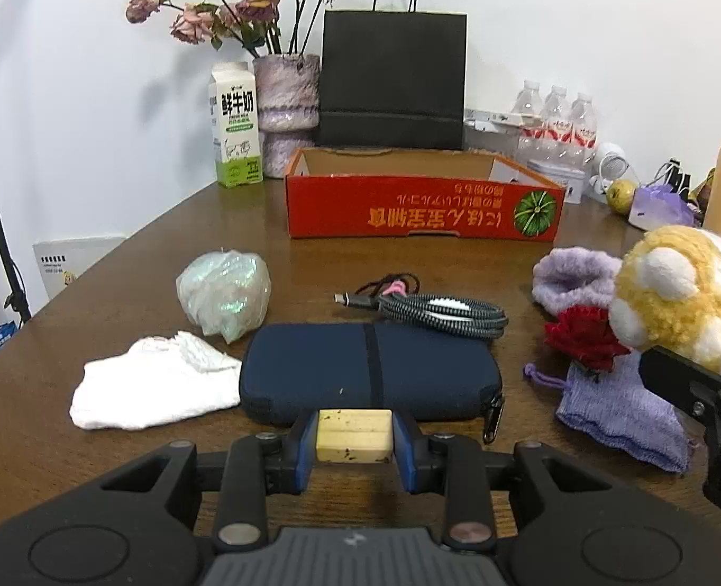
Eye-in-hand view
Prompt: Farther one, the crumpled plastic bag near (225, 295) or point (460, 447)?
Response: The crumpled plastic bag near (225, 295), I'd say.

Prompt: Farther one, the black paper bag near (393, 80) or the table near (41, 445)?
Response: The black paper bag, I'd say.

Prompt: Farther one, the open red cardboard box near (422, 207) or the white cloth near (157, 382)?
Response: The open red cardboard box, I'd say.

Prompt: Farther one, the red fabric flower near (583, 340) or point (606, 158)?
Response: Point (606, 158), I'd say.

Prompt: Farther one, point (349, 469) or the milk carton near (235, 128)?
Response: The milk carton near (235, 128), I'd say.

